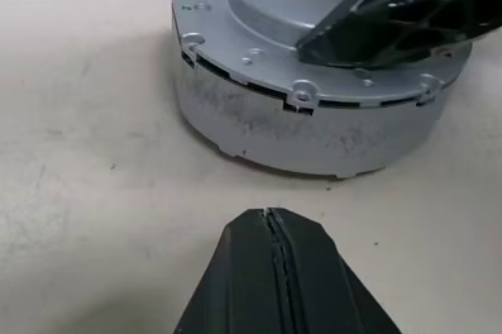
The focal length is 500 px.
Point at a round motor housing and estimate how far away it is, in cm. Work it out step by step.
Location: (281, 111)
Endpoints: (174, 20), (445, 99)
Span in pixels = sqrt((445 - 174)^2 + (99 - 20)^2) = 282 px
Physical span ≈ 7.5 cm
Distance from the camera = focal length * physical span / span in pixels = 500 * 7.5 / 282 = 13.3 cm
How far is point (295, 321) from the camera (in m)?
0.06
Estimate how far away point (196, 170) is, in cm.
14.3
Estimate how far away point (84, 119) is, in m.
0.15
